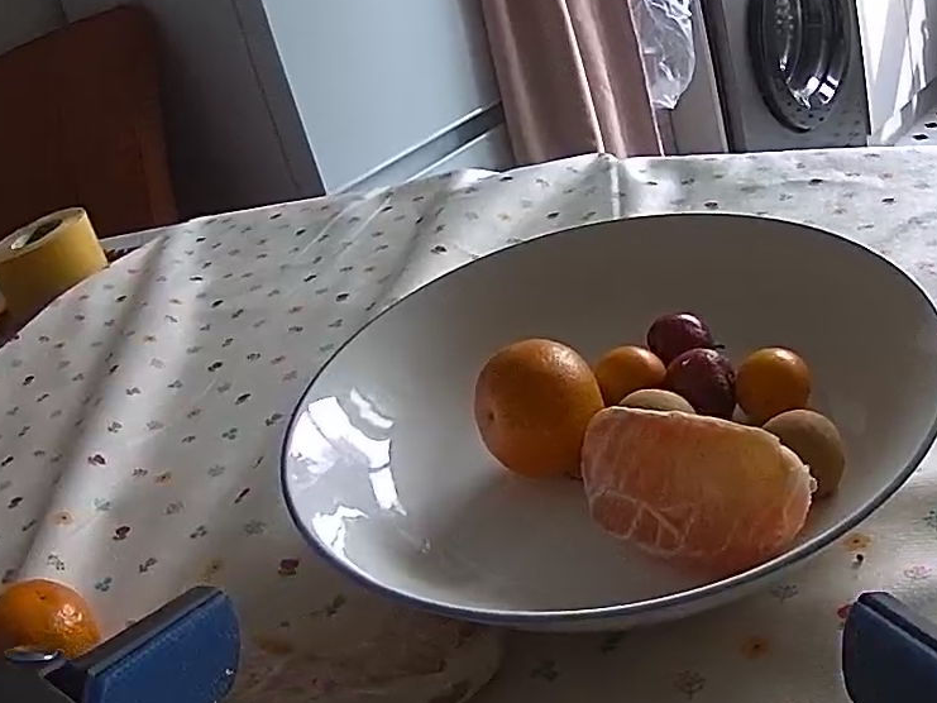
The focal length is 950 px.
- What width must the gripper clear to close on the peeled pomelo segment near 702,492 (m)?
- I'd put it at 0.038 m.
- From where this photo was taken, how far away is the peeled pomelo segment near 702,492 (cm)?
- Depth: 24.0 cm.
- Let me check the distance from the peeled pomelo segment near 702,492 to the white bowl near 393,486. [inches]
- Straight line: 4.2 in.
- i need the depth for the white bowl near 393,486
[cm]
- Approximately 29.9 cm.
